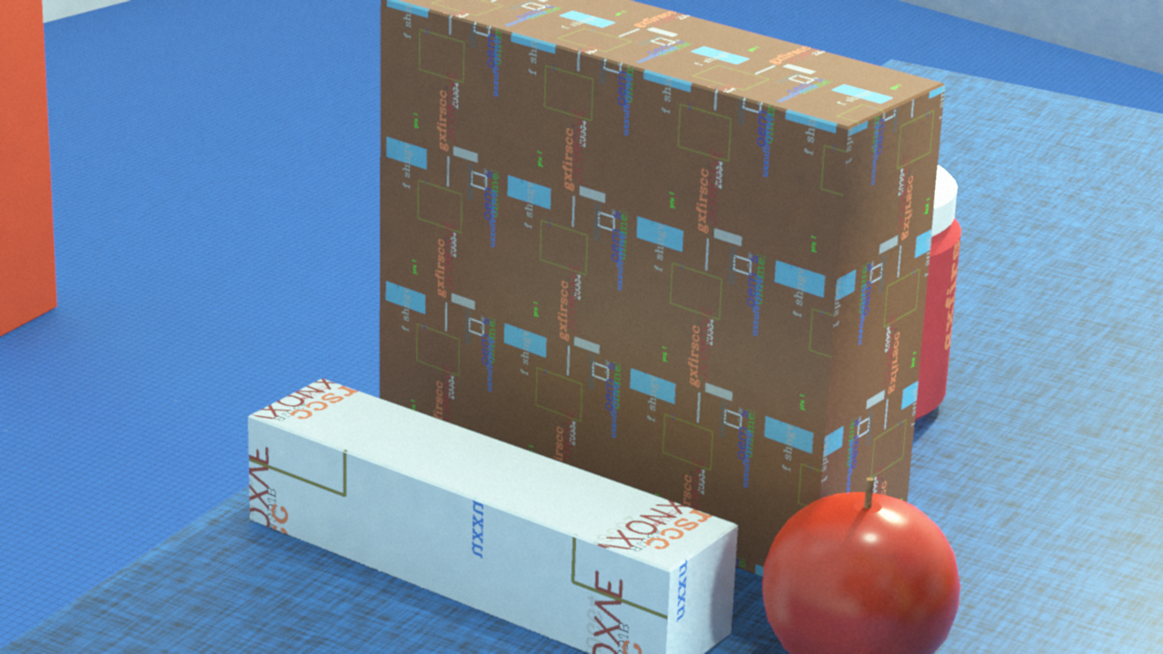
the point at (859, 362) depth from viewpoint: 0.956 metres
the point at (450, 406) depth estimate: 1.061 metres
the box seen at (492, 524) depth (from camera): 0.944 metres
